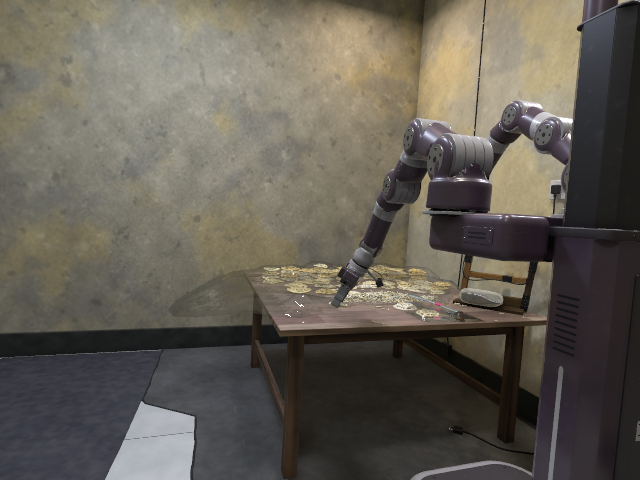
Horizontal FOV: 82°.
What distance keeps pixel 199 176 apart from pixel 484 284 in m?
1.819

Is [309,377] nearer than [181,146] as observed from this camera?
Yes

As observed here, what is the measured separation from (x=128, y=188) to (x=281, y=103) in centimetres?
110.5

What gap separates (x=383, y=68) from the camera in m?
2.652

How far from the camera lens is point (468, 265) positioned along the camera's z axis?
65.67 inches

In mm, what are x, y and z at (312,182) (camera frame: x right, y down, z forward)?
(-52, -400, 2562)

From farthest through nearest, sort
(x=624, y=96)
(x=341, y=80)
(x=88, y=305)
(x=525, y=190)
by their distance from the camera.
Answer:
(x=341, y=80)
(x=88, y=305)
(x=525, y=190)
(x=624, y=96)

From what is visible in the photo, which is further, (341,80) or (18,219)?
(341,80)

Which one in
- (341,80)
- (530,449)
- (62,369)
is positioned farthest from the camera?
(341,80)

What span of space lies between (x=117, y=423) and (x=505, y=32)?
263.5 centimetres

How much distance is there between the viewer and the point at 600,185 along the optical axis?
561 mm

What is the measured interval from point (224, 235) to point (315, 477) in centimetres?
154.6

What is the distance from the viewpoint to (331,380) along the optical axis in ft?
6.704

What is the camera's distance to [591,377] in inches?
22.02

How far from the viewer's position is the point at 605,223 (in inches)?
22.04

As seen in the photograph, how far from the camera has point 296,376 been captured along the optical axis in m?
1.242

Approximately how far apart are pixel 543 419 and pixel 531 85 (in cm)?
169.1

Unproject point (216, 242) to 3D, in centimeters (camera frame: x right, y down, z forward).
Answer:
(-67.4, 1.6, 240.2)

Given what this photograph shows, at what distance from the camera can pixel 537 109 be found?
102.7cm

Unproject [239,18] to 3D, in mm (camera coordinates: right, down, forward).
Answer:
(-511, -1405, 2339)

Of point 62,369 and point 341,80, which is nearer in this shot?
point 62,369

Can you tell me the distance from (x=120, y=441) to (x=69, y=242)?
1.274 meters

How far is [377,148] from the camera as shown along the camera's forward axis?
8.813 feet
